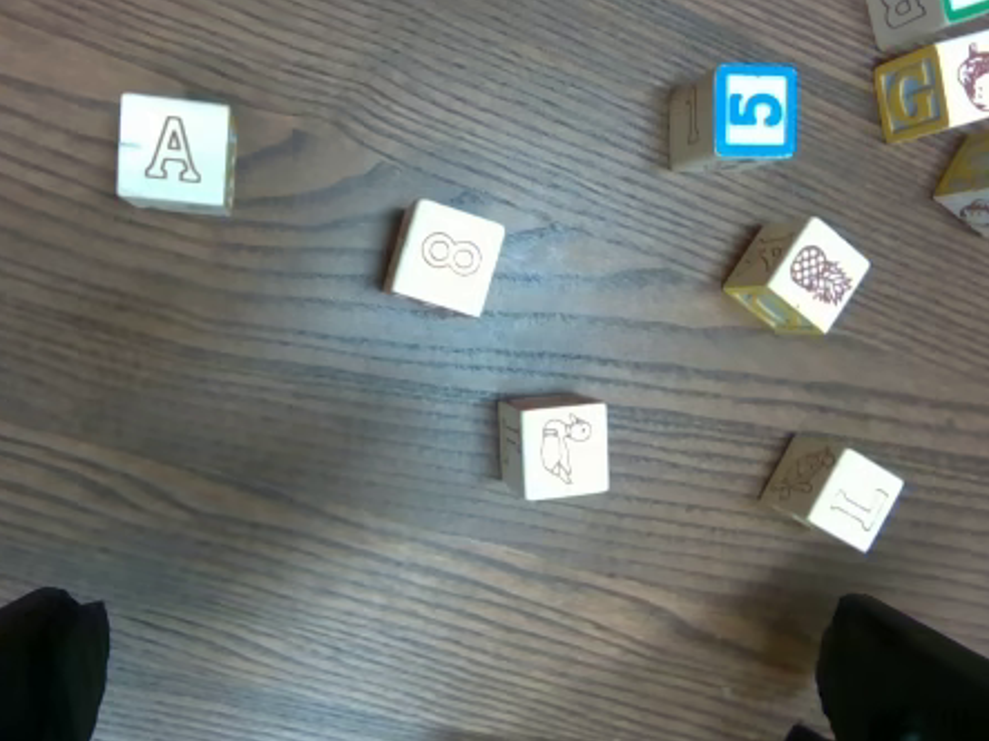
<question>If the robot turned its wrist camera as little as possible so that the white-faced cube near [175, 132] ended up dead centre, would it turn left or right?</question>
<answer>left</answer>
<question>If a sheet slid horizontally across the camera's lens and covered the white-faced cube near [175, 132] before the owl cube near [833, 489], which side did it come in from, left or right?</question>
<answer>left</answer>
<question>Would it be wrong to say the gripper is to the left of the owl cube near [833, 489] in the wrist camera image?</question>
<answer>no</answer>
